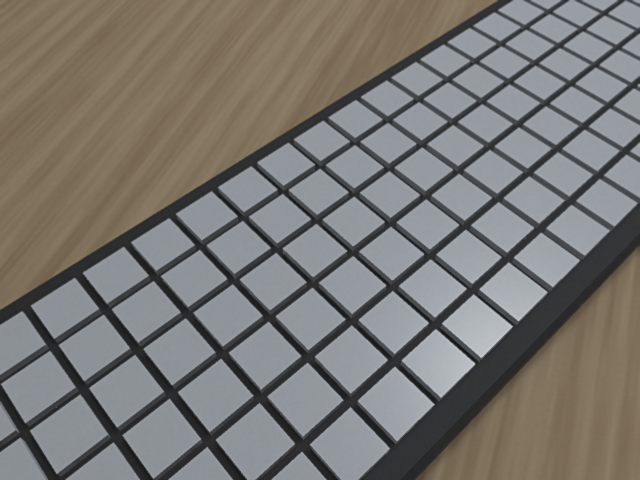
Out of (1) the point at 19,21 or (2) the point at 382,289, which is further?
(1) the point at 19,21

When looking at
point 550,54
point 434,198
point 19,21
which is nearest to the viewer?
point 434,198

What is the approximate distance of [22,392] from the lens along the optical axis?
175 mm

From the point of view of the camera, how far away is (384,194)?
0.723 feet

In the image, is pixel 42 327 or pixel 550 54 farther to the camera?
pixel 550 54

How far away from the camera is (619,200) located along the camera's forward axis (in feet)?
0.718

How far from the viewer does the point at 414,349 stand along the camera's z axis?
184 mm

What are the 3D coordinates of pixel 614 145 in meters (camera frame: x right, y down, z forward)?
(0.119, -0.038, 0.238)

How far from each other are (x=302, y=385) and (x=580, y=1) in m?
0.244

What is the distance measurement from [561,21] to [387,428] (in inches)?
8.66

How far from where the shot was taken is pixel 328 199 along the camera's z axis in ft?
0.718

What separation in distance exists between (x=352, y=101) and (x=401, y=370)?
0.125 m

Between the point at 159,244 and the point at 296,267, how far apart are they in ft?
0.161

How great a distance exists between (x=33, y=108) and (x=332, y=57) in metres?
0.144

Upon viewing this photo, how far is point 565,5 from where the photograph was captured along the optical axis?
29.2cm

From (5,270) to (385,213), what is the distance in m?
0.144

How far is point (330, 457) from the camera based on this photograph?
0.164 m

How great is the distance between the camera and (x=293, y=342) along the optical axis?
0.188m

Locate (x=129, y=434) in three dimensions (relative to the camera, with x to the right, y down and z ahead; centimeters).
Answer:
(-5.5, 5.6, 16.8)

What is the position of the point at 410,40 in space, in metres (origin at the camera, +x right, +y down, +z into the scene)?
(0.047, -0.103, 0.303)

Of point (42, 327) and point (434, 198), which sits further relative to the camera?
point (434, 198)

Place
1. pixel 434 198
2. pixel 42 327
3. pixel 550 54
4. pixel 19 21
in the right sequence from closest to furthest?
1. pixel 42 327
2. pixel 434 198
3. pixel 550 54
4. pixel 19 21

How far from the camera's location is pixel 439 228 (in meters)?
0.211
